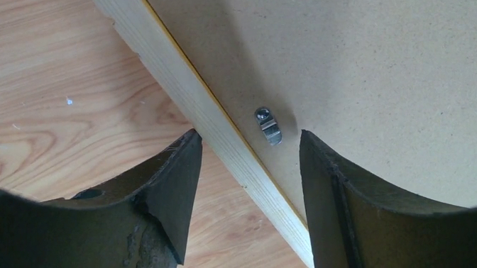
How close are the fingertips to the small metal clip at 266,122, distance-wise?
14 millimeters
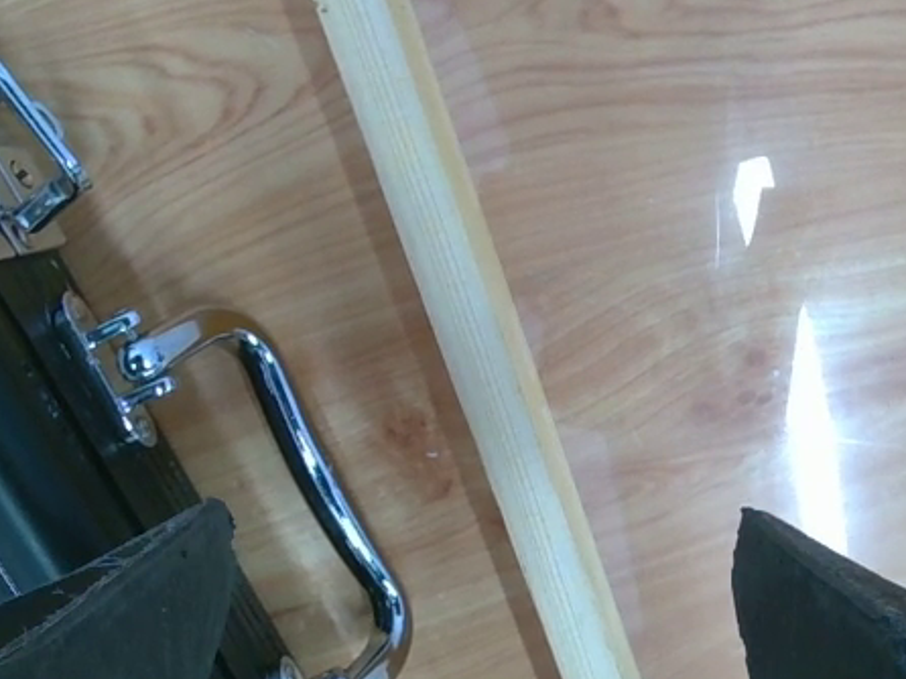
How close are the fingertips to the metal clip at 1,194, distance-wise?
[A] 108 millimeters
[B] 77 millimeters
A
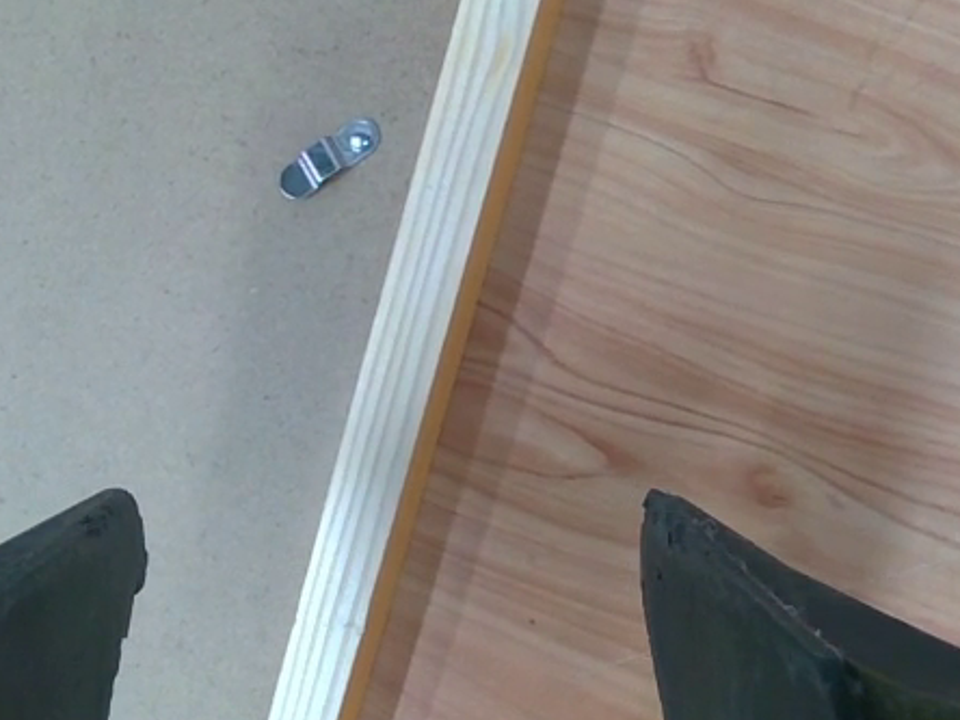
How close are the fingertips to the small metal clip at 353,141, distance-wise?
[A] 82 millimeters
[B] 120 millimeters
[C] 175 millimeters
A
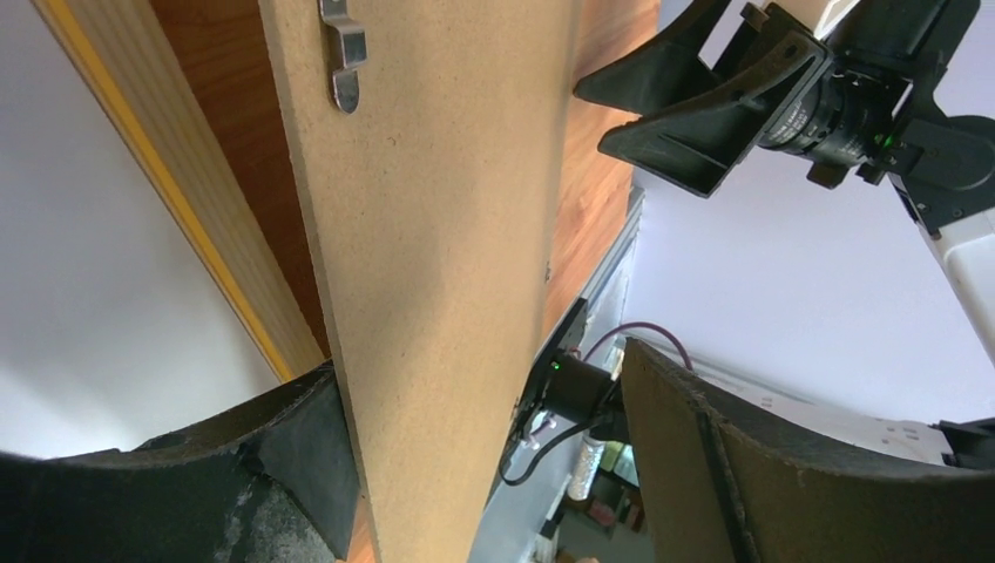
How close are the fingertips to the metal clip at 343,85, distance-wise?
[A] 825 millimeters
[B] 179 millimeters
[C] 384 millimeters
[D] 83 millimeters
D
